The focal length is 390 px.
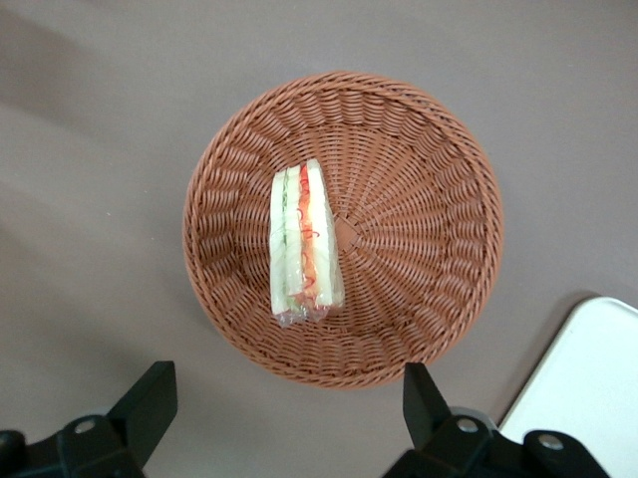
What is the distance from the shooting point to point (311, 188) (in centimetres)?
33.6

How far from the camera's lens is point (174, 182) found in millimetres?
405

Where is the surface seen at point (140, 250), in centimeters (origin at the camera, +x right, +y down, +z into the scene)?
(-19.7, 0.7, 41.7)

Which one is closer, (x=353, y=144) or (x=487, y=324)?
(x=353, y=144)

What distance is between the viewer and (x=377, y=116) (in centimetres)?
36.0

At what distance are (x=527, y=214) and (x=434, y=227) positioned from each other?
0.10 meters

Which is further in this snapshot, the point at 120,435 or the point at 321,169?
the point at 321,169

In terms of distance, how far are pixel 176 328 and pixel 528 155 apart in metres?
0.42

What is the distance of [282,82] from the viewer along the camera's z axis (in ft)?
1.27

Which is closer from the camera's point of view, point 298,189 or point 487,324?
point 298,189

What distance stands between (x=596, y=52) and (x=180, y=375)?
1.798 ft

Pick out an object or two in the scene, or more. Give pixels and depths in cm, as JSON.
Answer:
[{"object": "basket", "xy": [429, 179], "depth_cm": 38.4}]

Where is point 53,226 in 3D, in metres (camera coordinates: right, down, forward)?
(-0.290, -0.019, 0.415)

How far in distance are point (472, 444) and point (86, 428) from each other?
0.10m

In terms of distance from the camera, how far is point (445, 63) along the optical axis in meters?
0.38

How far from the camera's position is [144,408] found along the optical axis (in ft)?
0.40

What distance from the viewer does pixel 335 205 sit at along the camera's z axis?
15.16 inches

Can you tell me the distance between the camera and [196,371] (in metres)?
0.44
